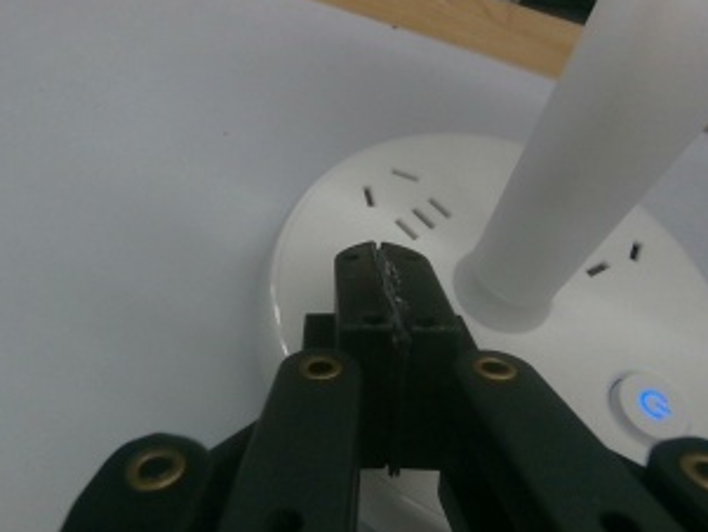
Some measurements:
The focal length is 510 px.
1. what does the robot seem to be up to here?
it looks like the gripper is hovering by a white device's base, maybe about to press its power button, though that's not certain.
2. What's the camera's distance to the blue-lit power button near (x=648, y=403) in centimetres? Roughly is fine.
12
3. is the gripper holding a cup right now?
no, the gripper's jaws are closed with no cup in them.
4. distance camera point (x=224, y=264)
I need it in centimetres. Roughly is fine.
16
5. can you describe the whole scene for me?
a black gripper with brass-coloured rings reaches in over a round white base with a thick white post rising from it. the base has a few short grey and dark dashes on it and a round button with a glowing blue power symbol. it all sits on a plain pale surface, with a strip of light wood at the top.
